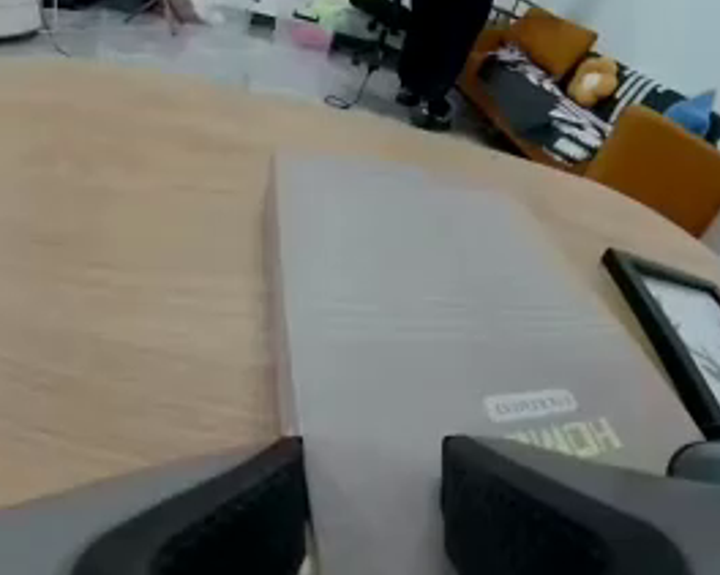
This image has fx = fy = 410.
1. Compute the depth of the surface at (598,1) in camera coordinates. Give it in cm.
It's 183.0 cm away.
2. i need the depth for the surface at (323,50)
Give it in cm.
It's 247.8 cm away.
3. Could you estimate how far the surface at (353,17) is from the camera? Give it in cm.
Depth: 257.5 cm.
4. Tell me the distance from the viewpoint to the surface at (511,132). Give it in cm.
160.0 cm.
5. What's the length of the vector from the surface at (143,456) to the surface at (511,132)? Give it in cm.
It comes to 178.5 cm.
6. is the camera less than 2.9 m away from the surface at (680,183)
Yes
